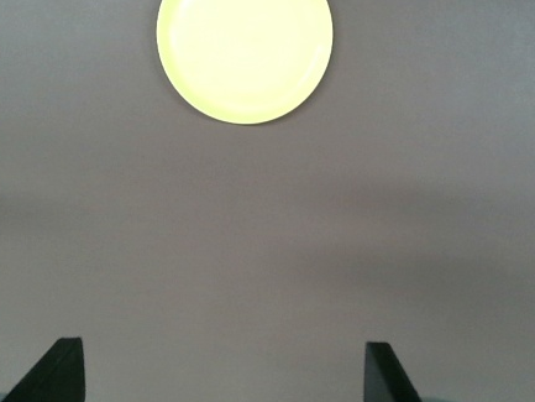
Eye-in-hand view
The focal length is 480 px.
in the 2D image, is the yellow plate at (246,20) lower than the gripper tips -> no
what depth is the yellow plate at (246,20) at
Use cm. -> 51.1 centimeters
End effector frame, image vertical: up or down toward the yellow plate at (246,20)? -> up
